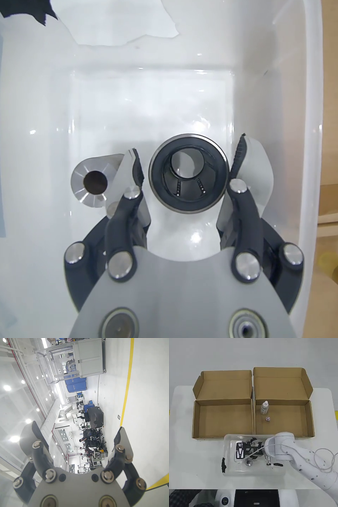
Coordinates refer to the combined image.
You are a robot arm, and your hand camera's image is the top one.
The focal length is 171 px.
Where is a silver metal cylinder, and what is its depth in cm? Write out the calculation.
Pixel: (93, 182)
Opposite edges: (82, 203), (101, 156)
Size in the image = √((101 − 82)² + (203 − 156)²) = 51 px
Real size ≈ 3.8 cm
Depth = focal length × real size ÷ size in the image = 171 × 3.8 ÷ 51 = 12.7 cm
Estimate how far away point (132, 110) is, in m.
0.175
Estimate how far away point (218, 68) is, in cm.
17.2
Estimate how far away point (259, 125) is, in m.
0.136
